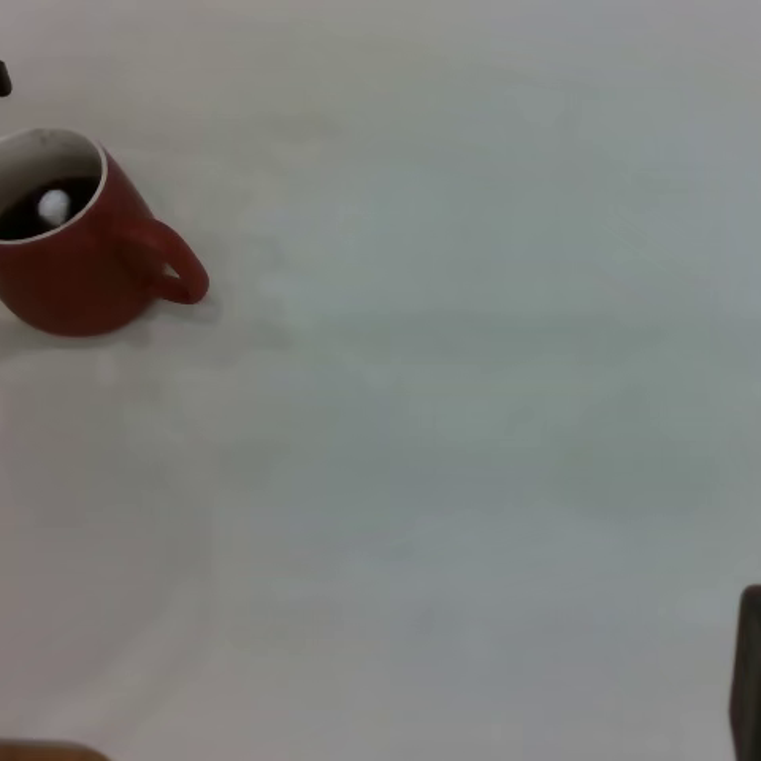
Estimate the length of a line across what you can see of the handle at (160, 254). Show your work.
Real span ≈ 5.9 cm
Edges: (137, 219), (194, 303)
Apparent span = √((194 - 137)² + (303 - 219)²) = 102 px
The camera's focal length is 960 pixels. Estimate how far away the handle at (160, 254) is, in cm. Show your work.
Depth = focal length · real span / apparent span = 960 · 5.9 / 102 = 55.5 cm
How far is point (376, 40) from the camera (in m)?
0.682
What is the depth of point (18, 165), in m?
0.538
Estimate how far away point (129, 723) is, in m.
0.460
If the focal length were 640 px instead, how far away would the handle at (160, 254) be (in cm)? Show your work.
Depth = focal length · real span / apparent span = 640 · 5.9 / 102 = 37.0 cm
